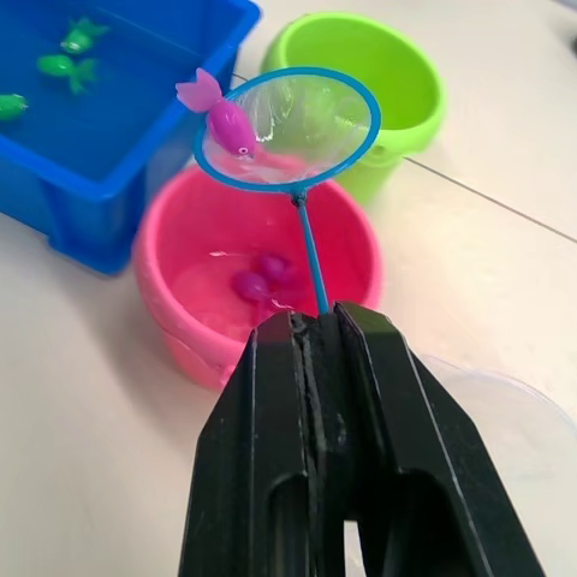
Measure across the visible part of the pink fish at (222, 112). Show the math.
Physical span ~ 1.5 cm
Opposite edges: (207, 126), (234, 102)
Span in the image = sqrt((234 - 207)**2 + (126 - 102)**2) = 36 px
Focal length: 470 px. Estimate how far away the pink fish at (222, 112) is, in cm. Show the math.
Depth = focal length * physical span / span in the image = 470 * 1.5 / 36 = 19.6 cm
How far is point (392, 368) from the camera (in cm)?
6.6
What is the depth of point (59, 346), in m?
0.257
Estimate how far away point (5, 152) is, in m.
0.218
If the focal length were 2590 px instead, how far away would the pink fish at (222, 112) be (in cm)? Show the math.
Depth = focal length * physical span / span in the image = 2590 * 1.5 / 36 = 107.9 cm
